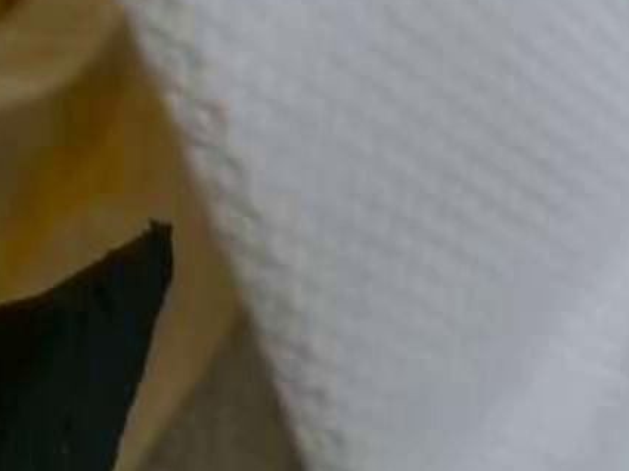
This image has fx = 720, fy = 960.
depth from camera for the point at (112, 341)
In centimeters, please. 10.2 cm
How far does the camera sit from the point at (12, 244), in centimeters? 13.8 cm
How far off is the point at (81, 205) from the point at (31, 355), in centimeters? 6.2 cm
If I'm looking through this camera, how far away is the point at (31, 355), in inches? 3.5 in
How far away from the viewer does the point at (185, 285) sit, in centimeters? 15.8 cm
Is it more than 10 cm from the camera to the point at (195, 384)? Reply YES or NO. YES
